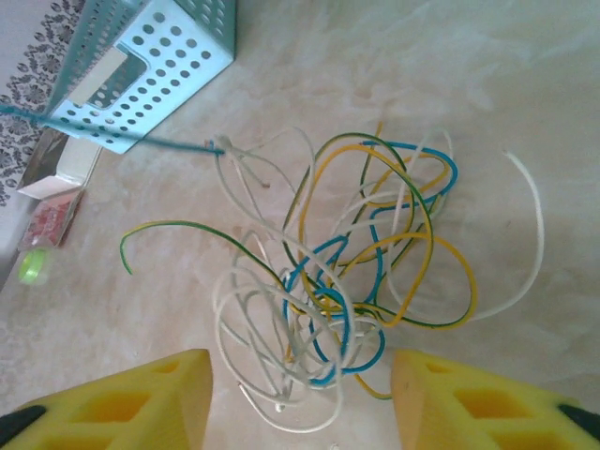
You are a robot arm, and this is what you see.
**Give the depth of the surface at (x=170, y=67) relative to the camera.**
32.8 cm

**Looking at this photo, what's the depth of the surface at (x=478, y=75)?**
17.1 cm

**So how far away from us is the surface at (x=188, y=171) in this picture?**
31.4 cm

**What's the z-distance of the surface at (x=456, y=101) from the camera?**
17.4 cm

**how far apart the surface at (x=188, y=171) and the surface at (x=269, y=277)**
15.2 cm

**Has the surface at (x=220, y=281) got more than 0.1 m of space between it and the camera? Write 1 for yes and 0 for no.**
1

